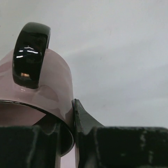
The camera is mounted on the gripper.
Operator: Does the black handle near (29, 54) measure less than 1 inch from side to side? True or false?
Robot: true
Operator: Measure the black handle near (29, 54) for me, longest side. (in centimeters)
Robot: 4 centimeters
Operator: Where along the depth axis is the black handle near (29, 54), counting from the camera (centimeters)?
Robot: 7 centimeters
